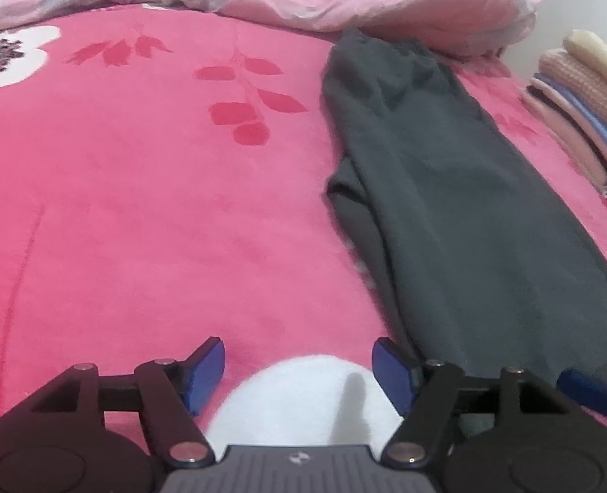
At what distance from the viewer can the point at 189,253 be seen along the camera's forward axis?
0.198 m

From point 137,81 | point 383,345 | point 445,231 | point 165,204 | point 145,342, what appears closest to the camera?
point 383,345

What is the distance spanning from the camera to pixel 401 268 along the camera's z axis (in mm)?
208

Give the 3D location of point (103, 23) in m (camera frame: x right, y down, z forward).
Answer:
(-0.292, -0.332, 0.412)

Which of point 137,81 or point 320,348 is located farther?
point 137,81

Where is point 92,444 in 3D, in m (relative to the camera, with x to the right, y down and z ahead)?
(-0.039, 0.037, 0.054)

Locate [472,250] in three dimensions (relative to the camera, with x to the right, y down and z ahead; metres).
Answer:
(0.125, 0.002, 0.254)

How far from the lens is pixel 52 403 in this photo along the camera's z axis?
0.068m

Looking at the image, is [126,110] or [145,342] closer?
[145,342]

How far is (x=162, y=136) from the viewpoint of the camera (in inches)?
10.40

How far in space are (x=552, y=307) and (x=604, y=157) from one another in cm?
48.8

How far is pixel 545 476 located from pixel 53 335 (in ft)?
0.621

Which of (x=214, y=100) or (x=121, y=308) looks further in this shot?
(x=214, y=100)

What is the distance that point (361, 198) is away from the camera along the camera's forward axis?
0.246 metres

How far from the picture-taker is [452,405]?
78 mm

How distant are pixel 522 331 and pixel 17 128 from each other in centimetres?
42.5

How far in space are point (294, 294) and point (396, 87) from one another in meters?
0.291

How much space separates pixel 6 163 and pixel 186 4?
1.480 ft

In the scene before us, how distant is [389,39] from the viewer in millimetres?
570

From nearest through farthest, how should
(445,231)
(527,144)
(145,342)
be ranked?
(145,342)
(445,231)
(527,144)

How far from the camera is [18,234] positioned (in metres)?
0.171

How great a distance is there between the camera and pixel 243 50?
42.2 cm

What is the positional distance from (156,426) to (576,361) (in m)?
0.284
